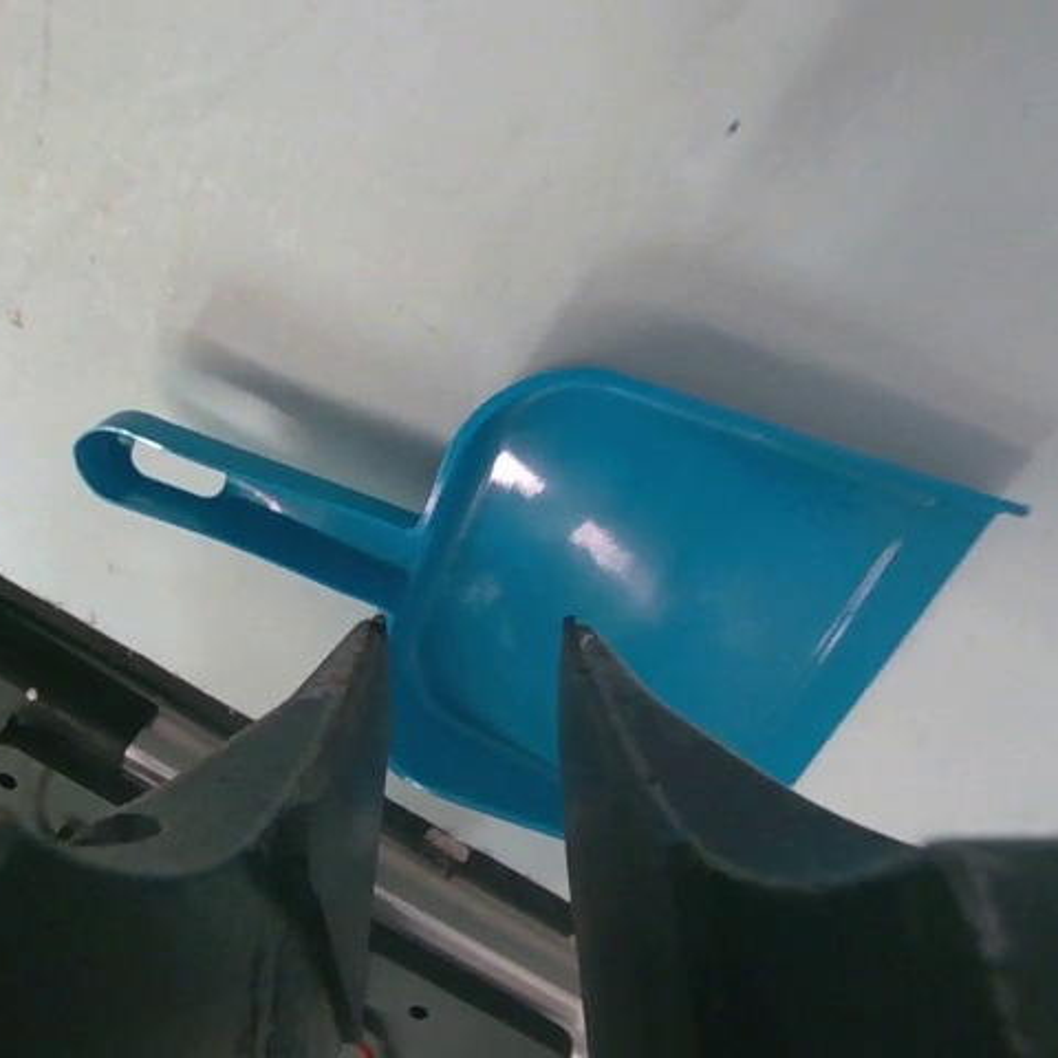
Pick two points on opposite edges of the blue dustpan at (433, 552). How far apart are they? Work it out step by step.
Actual size ~ 18.6 cm
Edge pixels: (83, 437), (857, 693)
Size in pixels = sqrt((857 - 83)**2 + (693 - 437)**2) = 815 px
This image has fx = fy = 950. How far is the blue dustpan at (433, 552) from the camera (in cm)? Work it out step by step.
Depth = focal length * actual size / size in pixels = 950 * 18.6 / 815 = 21.7 cm
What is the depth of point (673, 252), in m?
0.190
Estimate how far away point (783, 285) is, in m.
0.189
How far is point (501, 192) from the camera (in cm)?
19.0
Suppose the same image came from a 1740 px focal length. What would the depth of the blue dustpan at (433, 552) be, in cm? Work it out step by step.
Depth = focal length * actual size / size in pixels = 1740 * 18.6 / 815 = 39.7 cm
